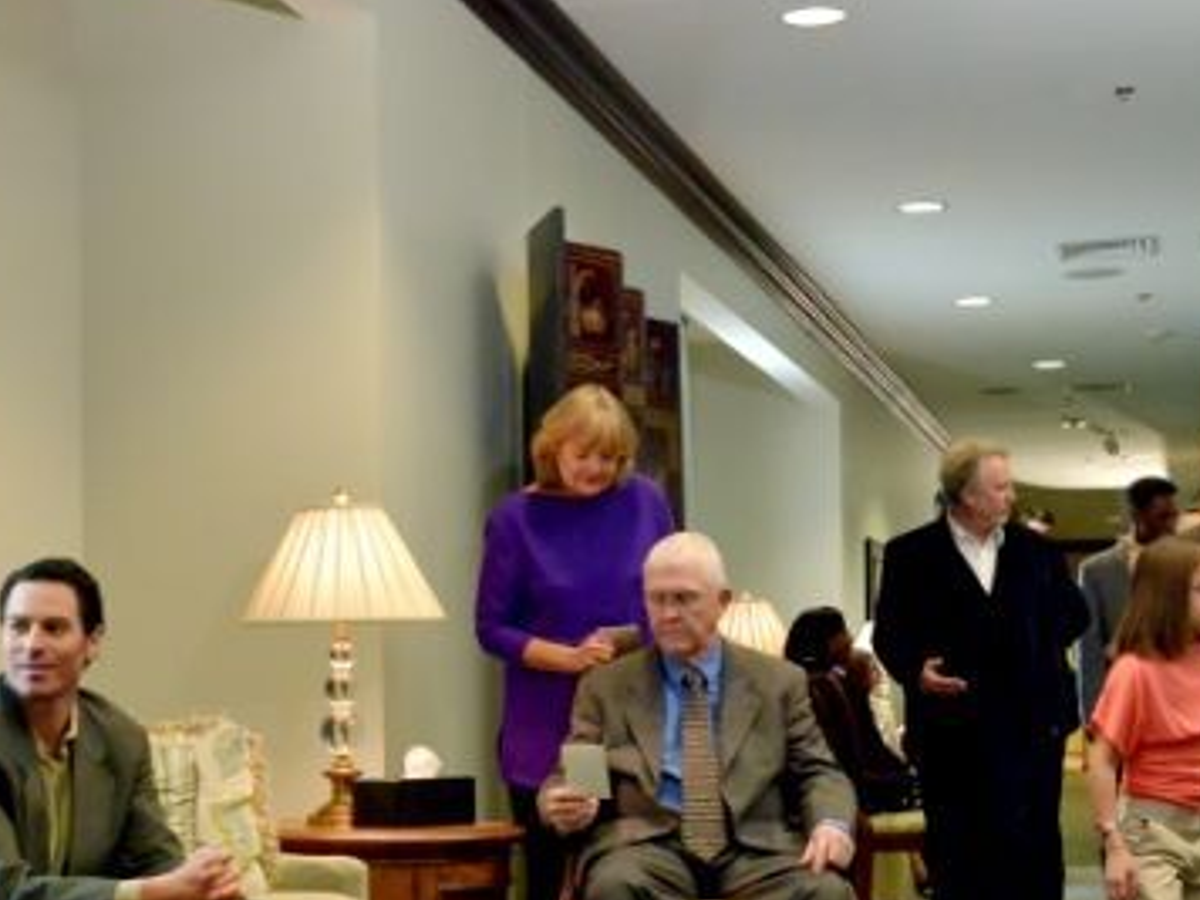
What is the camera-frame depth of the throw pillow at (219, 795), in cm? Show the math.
Edges: (228, 717), (252, 896)
Real span across the line of sight ≈ 31.7 cm
Span in the image = sqrt((252 - 228)^2 + (896 - 717)^2) = 181 px
Focal length ≈ 2180 px
Distance from the camera = focal length * real span / span in the image = 2180 * 31.7 / 181 = 381.8 cm
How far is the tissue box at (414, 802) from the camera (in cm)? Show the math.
Edges: (352, 804), (476, 800)
Real span across the line of sight ≈ 24.0 cm
Span in the image = sqrt((476 - 352)^2 + (804 - 800)^2) = 124 px
Distance from the camera = focal length * real span / span in the image = 2180 * 24.0 / 124 = 421.9 cm
